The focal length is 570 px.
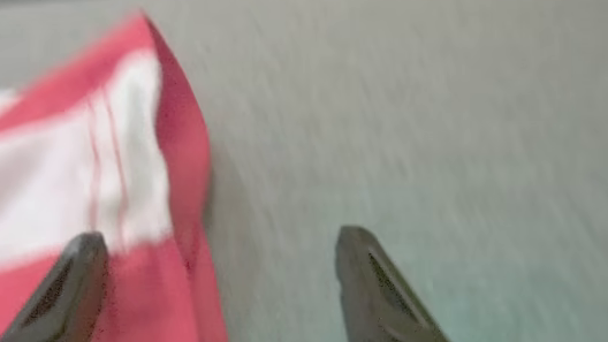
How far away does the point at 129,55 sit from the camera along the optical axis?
0.13 m

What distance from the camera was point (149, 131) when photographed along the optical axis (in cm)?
11.7

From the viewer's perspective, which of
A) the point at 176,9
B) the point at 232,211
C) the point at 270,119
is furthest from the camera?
the point at 176,9

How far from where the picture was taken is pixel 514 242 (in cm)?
13.9

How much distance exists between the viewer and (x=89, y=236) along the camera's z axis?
9.9 cm

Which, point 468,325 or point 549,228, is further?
point 549,228

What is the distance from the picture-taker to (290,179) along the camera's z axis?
15.0 centimetres

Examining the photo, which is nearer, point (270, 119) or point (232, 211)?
point (232, 211)

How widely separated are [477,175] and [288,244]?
54 millimetres

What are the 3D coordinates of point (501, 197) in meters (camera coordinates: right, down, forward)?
(0.048, 0.007, 0.149)

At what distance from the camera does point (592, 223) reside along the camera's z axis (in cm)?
14.5

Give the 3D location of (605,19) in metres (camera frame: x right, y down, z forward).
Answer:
(0.107, -0.054, 0.225)

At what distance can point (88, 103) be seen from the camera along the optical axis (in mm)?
124

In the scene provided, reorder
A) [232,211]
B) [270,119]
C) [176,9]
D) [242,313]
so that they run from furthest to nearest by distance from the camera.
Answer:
[176,9], [270,119], [232,211], [242,313]

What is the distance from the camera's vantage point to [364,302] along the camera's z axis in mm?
93

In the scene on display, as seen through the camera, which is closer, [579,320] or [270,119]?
[579,320]

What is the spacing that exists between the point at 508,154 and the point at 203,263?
90mm

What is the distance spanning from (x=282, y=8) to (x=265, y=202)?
10.7 cm

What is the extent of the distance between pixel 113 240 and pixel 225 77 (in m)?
0.09

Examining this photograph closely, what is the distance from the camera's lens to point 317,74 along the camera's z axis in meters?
0.19

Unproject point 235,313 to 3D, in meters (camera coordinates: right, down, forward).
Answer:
(-0.015, 0.030, 0.118)

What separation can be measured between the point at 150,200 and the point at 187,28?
0.381 ft
